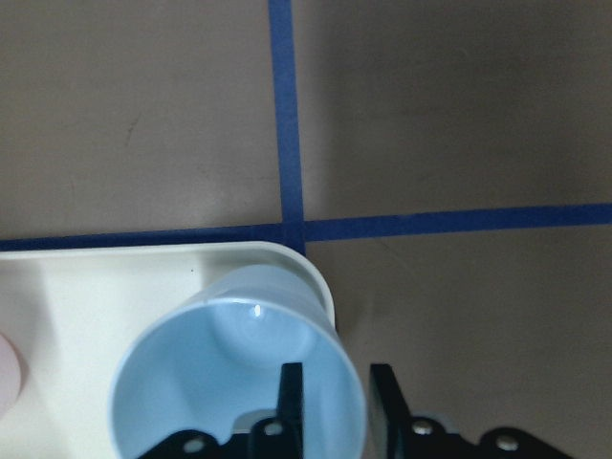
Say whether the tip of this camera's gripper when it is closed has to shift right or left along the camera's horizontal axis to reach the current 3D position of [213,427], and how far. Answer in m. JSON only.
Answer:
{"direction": "left", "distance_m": 0.052}

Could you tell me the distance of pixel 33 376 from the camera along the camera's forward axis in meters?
0.227

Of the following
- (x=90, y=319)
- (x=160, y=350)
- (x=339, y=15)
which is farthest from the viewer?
(x=90, y=319)

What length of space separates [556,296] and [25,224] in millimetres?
269

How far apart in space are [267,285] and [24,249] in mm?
131

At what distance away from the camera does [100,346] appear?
22.7 centimetres

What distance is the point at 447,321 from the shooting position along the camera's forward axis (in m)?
0.227

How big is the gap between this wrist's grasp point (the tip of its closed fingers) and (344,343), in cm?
6.9

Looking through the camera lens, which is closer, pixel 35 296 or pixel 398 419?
pixel 398 419

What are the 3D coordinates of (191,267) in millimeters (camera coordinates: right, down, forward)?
(-59, 19, 221)

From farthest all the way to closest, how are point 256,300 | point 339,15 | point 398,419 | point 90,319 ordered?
point 90,319 → point 339,15 → point 256,300 → point 398,419

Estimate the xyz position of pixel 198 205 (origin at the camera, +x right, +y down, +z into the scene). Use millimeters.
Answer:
(-55, -12, 217)

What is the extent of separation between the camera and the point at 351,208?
218 mm

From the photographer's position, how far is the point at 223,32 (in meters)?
0.205

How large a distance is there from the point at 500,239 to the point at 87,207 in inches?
8.07

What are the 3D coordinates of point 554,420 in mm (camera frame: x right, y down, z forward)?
(131, 103, 236)

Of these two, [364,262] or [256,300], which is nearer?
[256,300]

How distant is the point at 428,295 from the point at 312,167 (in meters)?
0.088

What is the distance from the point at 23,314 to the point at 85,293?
34mm

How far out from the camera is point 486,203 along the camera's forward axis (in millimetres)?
217

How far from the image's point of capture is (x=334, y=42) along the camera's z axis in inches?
8.09

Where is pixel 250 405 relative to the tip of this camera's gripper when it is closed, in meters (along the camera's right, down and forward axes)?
(-0.039, 0.022, 0.040)

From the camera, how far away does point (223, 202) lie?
217mm

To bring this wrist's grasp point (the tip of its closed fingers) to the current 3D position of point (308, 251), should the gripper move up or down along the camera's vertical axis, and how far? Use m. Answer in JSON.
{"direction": "up", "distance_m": 0.047}

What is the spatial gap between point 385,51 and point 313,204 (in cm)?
7.9

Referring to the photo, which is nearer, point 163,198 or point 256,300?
point 256,300

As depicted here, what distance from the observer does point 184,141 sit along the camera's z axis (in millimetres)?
212
